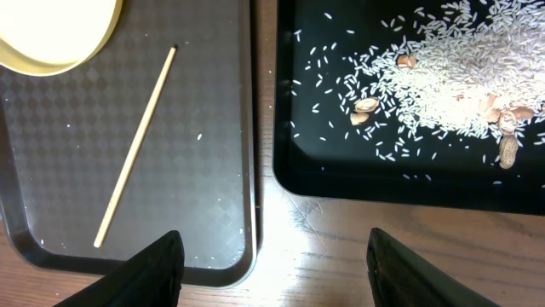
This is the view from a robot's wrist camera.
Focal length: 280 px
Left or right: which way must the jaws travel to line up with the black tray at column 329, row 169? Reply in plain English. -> For alignment with the black tray at column 329, row 169, the direction of travel is right.
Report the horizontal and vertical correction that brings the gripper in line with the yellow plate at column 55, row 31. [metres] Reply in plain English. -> Pointing the fingers straight at the yellow plate calls for a shift of 0.214 m left and 0.068 m up.
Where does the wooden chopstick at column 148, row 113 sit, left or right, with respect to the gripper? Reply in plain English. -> The lateral correction needed for the wooden chopstick is to the left.
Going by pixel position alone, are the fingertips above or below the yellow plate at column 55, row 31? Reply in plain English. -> In the camera image, the fingertips are below the yellow plate at column 55, row 31.
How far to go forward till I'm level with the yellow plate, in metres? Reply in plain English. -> Measured along the approach axis, the fingertips are short of the yellow plate by 0.223 m.
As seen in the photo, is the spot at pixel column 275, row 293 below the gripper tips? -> Yes.
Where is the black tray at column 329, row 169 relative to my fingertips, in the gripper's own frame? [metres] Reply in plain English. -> In the end effector's own frame, reaching the black tray at column 329, row 169 takes a move of 0.055 m right, 0.051 m down and 0.157 m forward.
